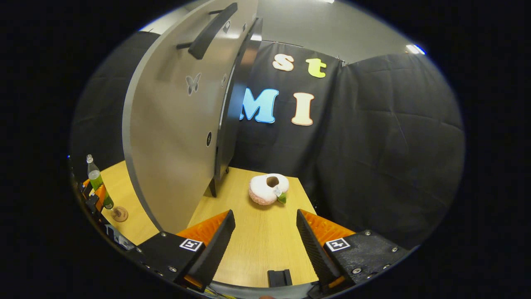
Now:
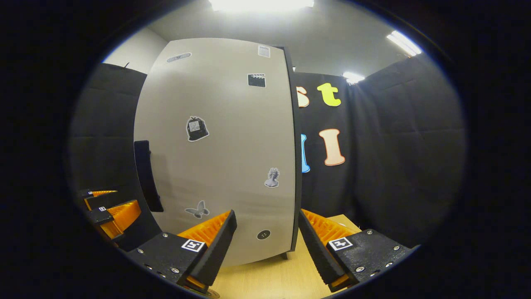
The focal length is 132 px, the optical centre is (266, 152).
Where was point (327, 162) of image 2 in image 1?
[293, 120]
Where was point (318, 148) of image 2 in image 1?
[288, 106]
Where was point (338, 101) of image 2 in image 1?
[323, 74]
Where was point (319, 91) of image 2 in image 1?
[306, 62]
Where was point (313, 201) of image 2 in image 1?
[270, 155]
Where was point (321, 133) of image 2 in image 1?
[295, 95]
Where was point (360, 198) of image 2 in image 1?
[321, 167]
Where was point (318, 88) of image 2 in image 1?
[307, 60]
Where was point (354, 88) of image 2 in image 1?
[344, 68]
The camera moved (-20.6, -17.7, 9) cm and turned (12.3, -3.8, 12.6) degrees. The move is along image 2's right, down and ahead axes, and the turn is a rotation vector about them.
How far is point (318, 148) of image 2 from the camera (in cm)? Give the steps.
Same point in image 1: (288, 106)
Lens distortion: too large to triangulate
Depth by eye ~ 86.2 cm
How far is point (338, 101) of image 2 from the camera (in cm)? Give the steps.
Same point in image 1: (323, 74)
Lens distortion: too large to triangulate
Depth by eye ~ 92.1 cm
